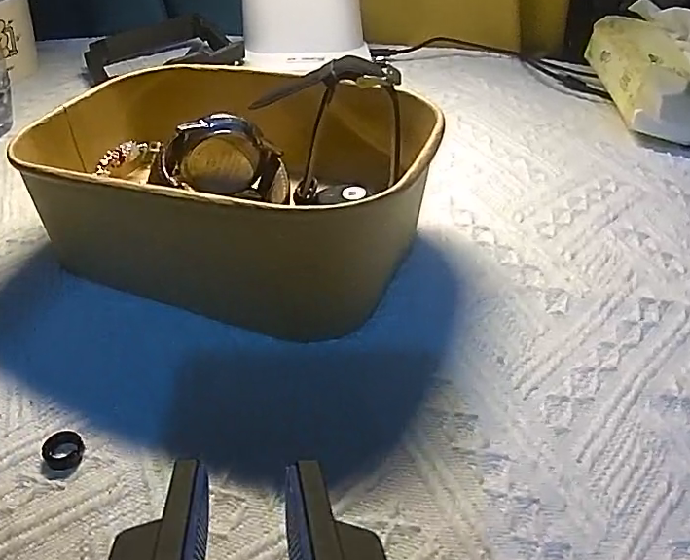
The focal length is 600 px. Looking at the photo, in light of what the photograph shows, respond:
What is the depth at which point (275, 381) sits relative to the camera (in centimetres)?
18.9

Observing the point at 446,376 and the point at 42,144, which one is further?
the point at 42,144

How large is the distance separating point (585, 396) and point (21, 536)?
0.178 metres

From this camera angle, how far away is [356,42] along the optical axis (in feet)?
1.483

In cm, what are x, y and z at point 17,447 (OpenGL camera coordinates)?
(-10.2, -5.2, -16.1)

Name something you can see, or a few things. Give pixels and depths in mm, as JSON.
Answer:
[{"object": "box", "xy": [233, 258], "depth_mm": 185}, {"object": "white cloth", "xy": [593, 365], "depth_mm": 196}]

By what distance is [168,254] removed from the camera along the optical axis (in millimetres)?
195

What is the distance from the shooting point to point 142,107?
28.3cm

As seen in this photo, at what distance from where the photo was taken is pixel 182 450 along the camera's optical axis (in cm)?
16.5

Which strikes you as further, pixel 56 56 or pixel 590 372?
pixel 56 56

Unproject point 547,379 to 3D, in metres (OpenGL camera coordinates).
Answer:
(0.068, -0.032, -0.190)

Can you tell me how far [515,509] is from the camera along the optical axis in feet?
0.498

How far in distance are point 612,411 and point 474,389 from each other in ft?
0.157

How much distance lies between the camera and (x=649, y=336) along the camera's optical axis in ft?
0.678

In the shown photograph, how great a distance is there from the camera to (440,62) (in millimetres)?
462

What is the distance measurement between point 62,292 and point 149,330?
0.048 m

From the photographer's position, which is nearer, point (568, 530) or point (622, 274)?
point (568, 530)

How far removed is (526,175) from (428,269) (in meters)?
0.107
